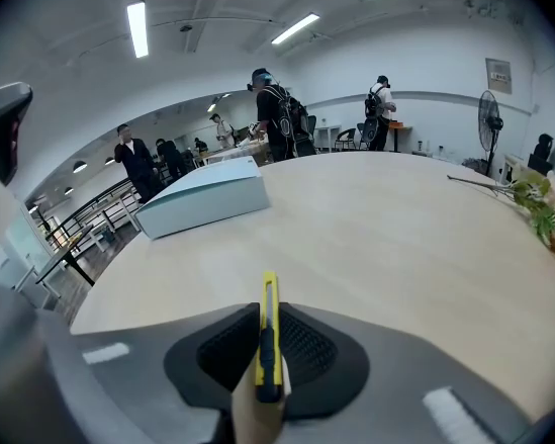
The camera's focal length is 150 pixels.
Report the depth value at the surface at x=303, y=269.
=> It's about 5.5 inches away.
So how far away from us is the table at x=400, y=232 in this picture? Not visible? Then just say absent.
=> The depth is 6.0 inches.
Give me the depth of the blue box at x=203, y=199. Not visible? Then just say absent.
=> Close to 9.2 inches.
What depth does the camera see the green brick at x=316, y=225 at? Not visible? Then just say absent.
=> absent
